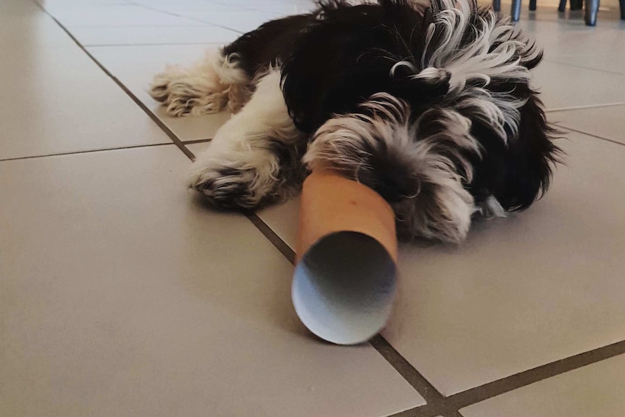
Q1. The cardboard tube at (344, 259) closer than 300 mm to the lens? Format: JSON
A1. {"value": false}

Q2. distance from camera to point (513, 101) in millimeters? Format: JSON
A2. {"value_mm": 523}

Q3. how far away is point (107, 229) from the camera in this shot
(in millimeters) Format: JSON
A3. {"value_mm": 509}

